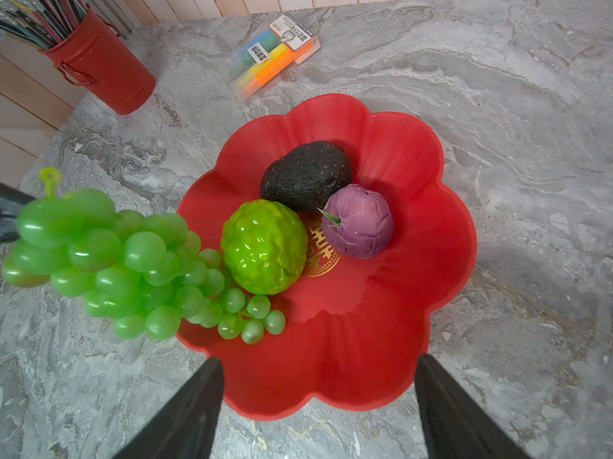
Suppose the bumpy lime-green fruit near (262,244) stays put and the small purple fruit near (356,222) is blown toward it. Would the small purple fruit near (356,222) drift to the right in the photo?
A) no
B) yes
A
In a frame centered on the bumpy lime-green fruit near (262,244) with image x pointing right, is the x coordinate of the small purple fruit near (356,222) positive or negative?
A) positive
B) negative
A
